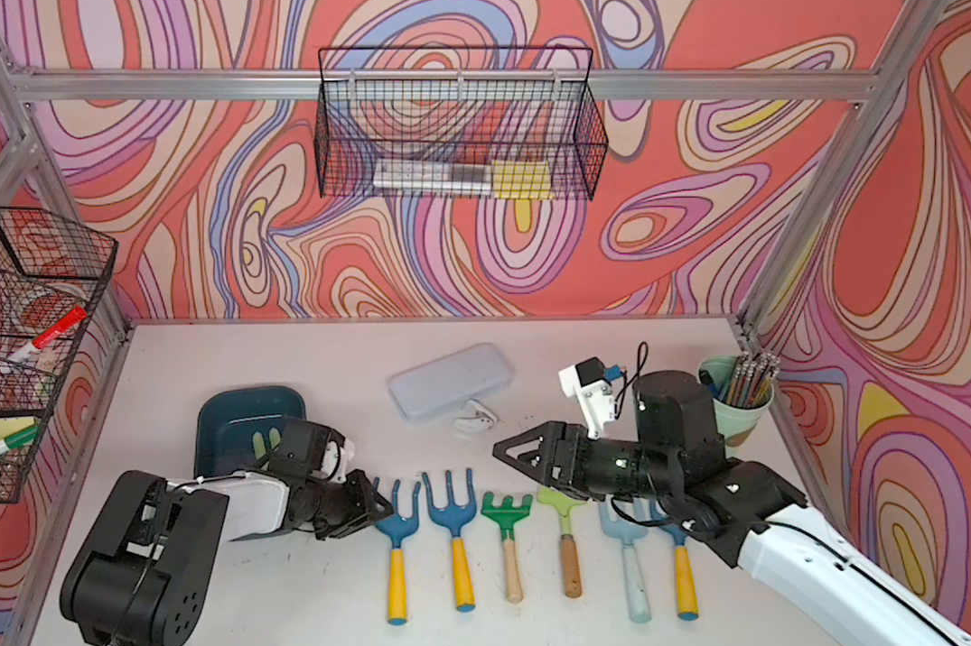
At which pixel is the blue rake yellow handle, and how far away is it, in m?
(453, 517), 0.974 m
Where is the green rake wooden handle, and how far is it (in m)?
(508, 515), 0.972 m
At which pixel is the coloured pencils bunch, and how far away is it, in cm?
(752, 371), 91.6 cm
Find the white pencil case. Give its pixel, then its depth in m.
(452, 379), 1.121 m
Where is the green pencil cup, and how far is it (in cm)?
(718, 365), 98.7 cm
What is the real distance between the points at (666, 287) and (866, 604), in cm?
84.8
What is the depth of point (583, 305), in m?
1.26
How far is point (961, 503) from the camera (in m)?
0.80
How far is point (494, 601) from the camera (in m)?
0.90
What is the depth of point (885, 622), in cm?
45.9
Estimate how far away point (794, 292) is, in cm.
114.6
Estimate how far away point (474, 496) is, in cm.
99.5
